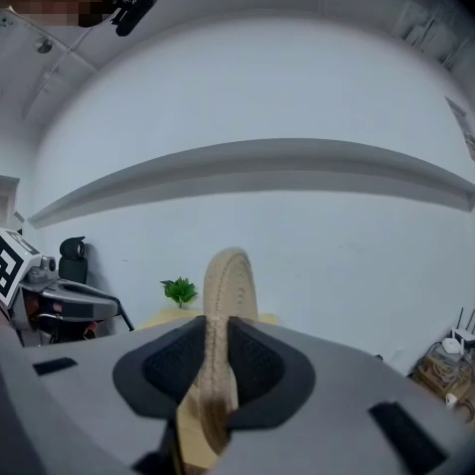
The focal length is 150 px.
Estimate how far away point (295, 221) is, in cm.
62.8
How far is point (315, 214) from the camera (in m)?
0.602
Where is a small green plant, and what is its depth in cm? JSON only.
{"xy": [180, 289], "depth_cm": 73.9}
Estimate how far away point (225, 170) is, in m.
0.693
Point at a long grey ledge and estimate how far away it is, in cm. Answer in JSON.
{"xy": [274, 160], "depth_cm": 63.0}
